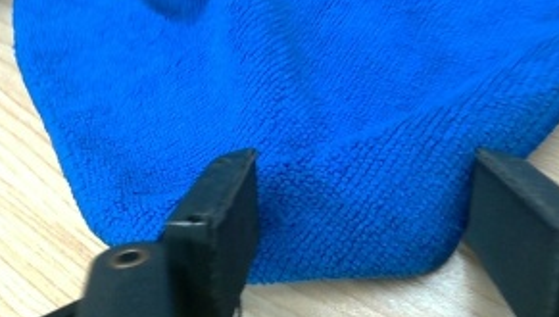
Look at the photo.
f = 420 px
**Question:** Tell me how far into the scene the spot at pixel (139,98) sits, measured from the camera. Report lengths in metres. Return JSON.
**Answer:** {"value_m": 0.159}

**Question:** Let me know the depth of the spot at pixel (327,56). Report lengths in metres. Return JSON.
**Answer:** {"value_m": 0.135}

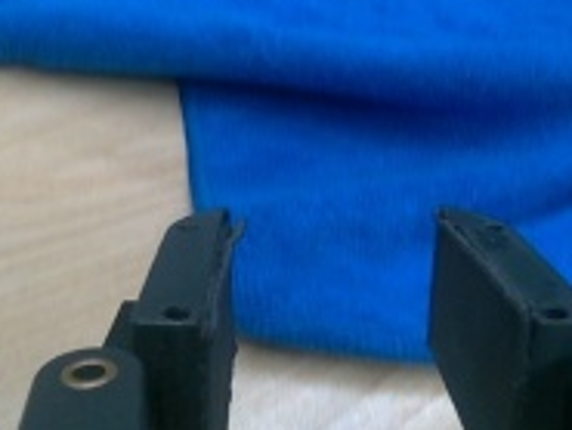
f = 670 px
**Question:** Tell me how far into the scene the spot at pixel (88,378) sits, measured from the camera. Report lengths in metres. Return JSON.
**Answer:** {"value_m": 0.069}

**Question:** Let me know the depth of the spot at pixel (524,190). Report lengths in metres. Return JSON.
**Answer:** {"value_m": 0.204}

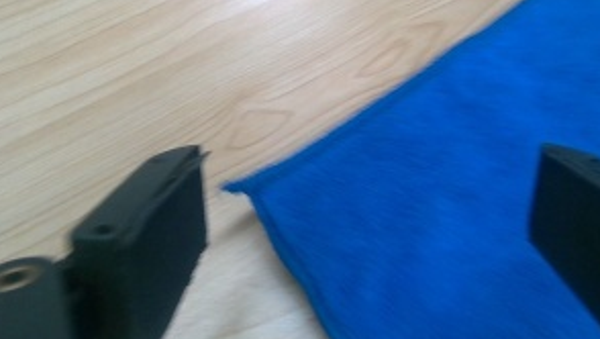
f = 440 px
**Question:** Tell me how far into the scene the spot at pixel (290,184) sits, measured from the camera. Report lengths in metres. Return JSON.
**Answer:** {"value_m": 0.175}

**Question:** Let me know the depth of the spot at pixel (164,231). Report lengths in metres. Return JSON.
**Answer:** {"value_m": 0.073}

